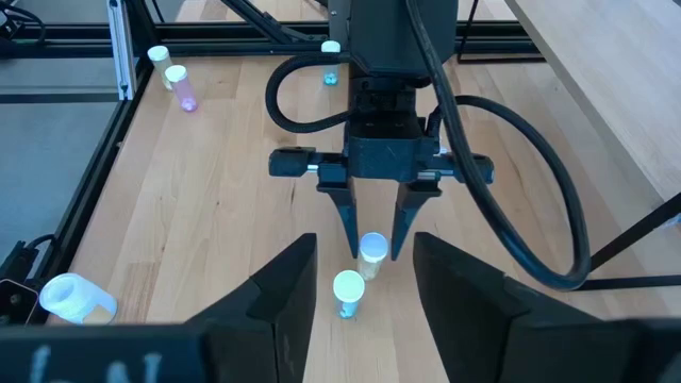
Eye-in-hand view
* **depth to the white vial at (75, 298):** 29 centimeters.
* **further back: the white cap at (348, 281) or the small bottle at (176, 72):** The small bottle.
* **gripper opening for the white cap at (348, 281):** 3 centimeters.
